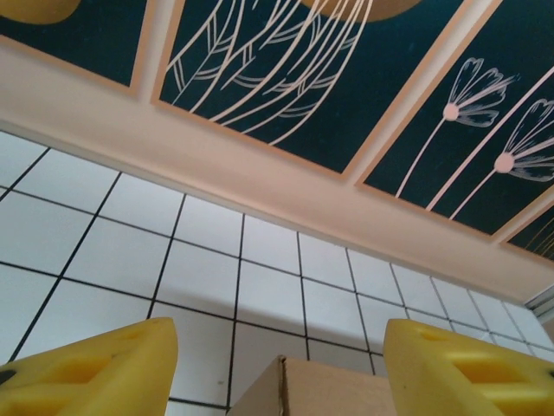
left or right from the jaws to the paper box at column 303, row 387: right
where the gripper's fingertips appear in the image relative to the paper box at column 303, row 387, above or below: above
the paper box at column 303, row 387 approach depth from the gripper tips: 77 mm
